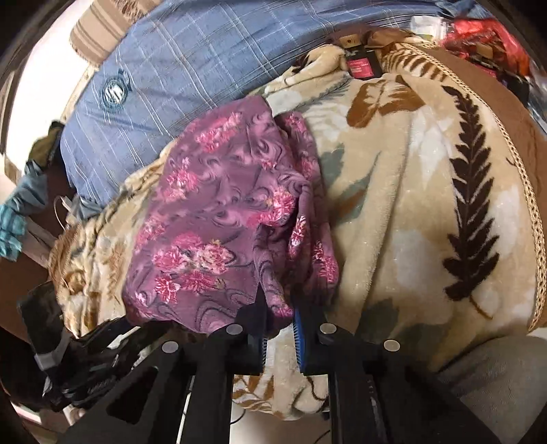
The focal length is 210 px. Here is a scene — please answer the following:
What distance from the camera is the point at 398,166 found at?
138 millimetres

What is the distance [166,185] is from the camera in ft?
0.75

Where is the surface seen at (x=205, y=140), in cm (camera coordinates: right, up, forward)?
(-8.2, 10.6, 21.5)

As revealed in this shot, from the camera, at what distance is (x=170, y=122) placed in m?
0.42

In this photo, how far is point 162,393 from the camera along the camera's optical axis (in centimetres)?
4.3

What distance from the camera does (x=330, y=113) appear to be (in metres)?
0.22

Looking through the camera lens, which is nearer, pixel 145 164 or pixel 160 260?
pixel 160 260

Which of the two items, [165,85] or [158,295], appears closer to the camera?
[158,295]

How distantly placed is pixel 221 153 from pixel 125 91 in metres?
0.49

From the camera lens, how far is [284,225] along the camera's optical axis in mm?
135

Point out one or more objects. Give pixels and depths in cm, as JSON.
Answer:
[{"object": "blue checked cloth", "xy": [191, 68], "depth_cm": 33.9}]

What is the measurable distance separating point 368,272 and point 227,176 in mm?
138

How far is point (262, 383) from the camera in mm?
145

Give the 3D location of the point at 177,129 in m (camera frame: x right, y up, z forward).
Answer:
(-0.245, 0.255, 0.431)

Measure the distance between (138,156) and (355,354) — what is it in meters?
0.65

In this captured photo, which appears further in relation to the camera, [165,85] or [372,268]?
[165,85]

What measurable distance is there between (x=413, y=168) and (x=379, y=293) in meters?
0.10

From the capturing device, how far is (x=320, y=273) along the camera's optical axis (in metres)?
0.13
